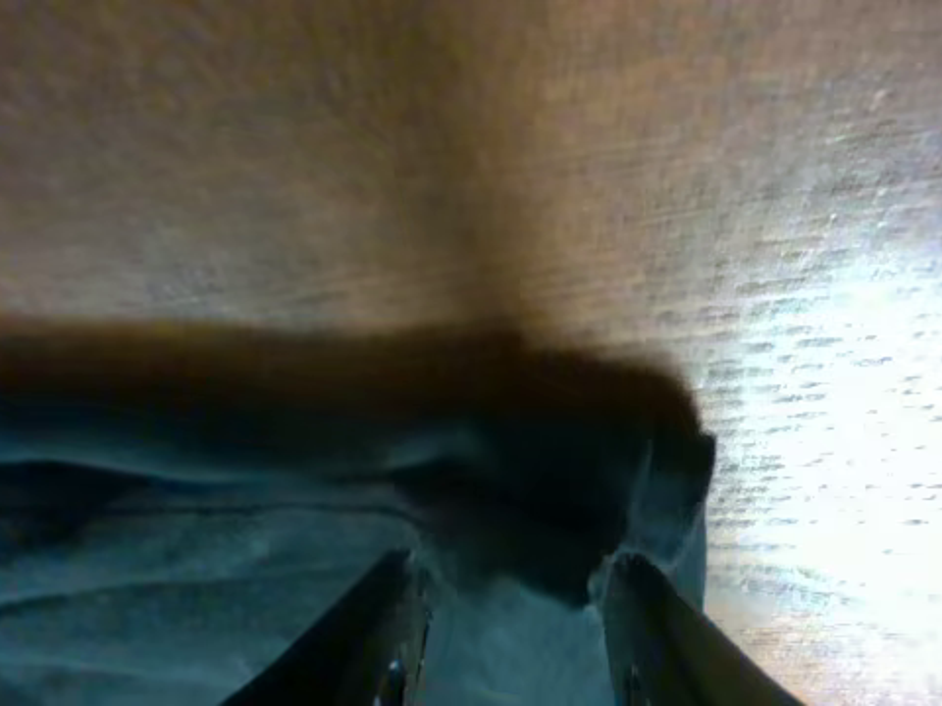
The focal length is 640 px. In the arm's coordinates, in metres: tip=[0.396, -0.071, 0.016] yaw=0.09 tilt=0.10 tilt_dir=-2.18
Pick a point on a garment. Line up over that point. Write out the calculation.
Garment: pixel (134, 540)
Spot straight below the gripper: (520, 509)
Gap right in the picture ≈ -0.073 m
Gap up in the picture ≈ -0.014 m
Picture right, in the arm's axes = (cos(yaw), sin(yaw)) = (cos(0.09), sin(0.09)) = (0.996, 0.090)
Picture up, in the arm's axes = (-sin(yaw), cos(yaw)) = (-0.090, 0.996)
Move = gap right × picture right + gap up × picture up = -0.073 × (0.996, 0.090) + (-0.014) × (-0.090, 0.996) = (-0.071, -0.021) m
Target = tip + move = (0.396, -0.071) + (-0.071, -0.021) = (0.325, -0.092) m
Distance to move = √((-0.071)² + (-0.021)²) = 0.074 m
Already lined up (within 0.02 m)? 0.074 ≥ 0.02, so no
